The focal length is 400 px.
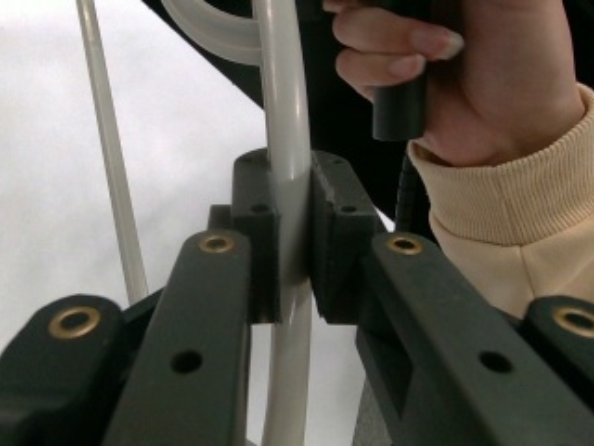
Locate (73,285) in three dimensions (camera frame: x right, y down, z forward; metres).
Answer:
(-0.120, 0.033, 0.206)

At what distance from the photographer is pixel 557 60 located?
18.3 centimetres

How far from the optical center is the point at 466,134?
0.213 m

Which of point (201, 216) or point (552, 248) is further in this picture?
point (201, 216)

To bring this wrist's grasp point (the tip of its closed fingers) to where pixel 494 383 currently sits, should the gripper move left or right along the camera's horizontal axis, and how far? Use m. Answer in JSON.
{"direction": "right", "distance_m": 0.028}

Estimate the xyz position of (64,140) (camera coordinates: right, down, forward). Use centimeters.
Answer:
(-15.7, -5.6, 25.9)

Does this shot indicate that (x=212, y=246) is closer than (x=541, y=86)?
Yes

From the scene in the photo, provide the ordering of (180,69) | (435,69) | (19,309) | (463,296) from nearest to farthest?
1. (463,296)
2. (19,309)
3. (435,69)
4. (180,69)

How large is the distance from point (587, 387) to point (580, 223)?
0.191 metres

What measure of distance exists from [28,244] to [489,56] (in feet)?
0.803

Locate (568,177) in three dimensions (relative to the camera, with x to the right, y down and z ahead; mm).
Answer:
(131, -22, 205)

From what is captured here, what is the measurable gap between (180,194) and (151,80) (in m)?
0.138

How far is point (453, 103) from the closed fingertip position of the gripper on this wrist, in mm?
144

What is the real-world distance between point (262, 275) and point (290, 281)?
1.4cm

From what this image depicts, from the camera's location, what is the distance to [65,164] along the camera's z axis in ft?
0.813

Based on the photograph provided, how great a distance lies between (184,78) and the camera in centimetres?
40.5

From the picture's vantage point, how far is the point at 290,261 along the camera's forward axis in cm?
10.1

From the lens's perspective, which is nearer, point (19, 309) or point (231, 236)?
point (231, 236)

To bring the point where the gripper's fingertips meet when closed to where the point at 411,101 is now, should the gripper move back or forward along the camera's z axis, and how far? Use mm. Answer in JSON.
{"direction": "forward", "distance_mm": 95}

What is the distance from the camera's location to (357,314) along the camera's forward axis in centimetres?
9.2

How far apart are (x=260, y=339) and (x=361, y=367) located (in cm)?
8.2

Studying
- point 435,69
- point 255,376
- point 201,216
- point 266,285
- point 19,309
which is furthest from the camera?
point 201,216

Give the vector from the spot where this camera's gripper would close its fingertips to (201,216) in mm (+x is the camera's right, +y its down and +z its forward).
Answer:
(-68, 0, 191)

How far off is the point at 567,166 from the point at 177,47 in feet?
1.279

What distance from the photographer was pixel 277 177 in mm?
102

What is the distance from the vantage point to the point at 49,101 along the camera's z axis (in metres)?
0.271

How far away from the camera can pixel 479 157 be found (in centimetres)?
21.7
